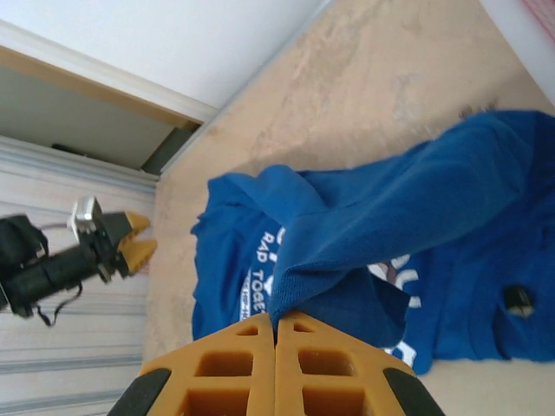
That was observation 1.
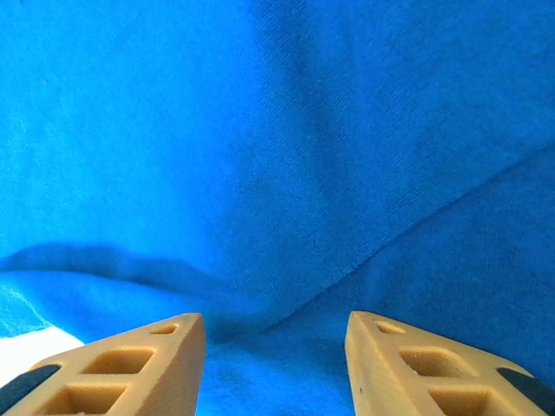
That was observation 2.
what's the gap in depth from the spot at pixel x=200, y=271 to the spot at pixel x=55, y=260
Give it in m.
0.023

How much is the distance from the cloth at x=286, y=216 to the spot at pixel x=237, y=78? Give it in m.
0.039

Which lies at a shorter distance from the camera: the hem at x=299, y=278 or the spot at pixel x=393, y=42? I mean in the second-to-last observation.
hem at x=299, y=278

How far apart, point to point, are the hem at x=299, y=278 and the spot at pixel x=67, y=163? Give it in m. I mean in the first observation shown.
0.934

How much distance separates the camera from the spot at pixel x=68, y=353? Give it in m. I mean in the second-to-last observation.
0.748

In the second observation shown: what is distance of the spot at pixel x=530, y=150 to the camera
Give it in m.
0.068

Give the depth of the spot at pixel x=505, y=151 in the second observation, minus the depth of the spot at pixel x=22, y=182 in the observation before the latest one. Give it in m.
-0.723

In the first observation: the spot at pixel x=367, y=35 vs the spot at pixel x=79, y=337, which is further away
spot at pixel x=79, y=337

